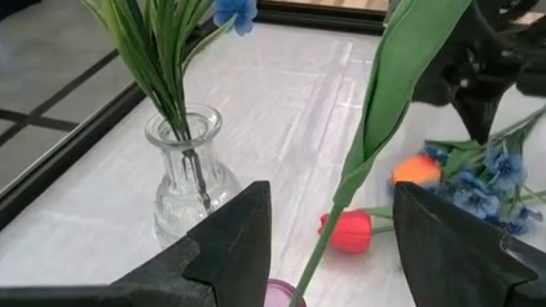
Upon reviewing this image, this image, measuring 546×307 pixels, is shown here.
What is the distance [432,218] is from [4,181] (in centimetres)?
191.5

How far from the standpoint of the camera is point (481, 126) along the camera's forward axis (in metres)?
0.399

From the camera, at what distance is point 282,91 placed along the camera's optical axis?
0.566 meters

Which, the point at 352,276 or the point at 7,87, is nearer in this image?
the point at 352,276

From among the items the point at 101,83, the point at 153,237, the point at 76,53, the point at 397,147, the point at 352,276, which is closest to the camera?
the point at 352,276

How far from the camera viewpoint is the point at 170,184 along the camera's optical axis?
0.993 ft

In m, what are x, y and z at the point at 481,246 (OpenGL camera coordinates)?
(0.035, -0.015, -0.069)

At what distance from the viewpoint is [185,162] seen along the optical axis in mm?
284

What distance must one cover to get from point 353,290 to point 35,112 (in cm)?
210.6

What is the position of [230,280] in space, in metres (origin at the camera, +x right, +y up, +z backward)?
(-0.007, -0.020, -0.068)

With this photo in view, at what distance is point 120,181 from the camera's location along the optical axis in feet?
1.447

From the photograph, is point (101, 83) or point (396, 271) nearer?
point (396, 271)

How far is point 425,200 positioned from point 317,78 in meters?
0.509

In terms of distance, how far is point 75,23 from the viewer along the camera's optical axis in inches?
112.34

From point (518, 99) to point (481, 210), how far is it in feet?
0.837

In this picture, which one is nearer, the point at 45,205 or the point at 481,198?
the point at 481,198

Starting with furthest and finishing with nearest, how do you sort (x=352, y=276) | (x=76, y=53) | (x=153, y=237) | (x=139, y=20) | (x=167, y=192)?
(x=76, y=53), (x=153, y=237), (x=352, y=276), (x=167, y=192), (x=139, y=20)

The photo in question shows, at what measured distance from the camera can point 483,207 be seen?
0.354 metres

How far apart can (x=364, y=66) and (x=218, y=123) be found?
0.383 m

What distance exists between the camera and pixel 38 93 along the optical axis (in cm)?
217.5

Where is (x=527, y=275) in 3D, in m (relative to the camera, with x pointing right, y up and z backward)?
(0.037, -0.018, -0.060)

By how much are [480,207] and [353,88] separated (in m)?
0.259

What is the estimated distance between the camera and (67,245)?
1.250 feet
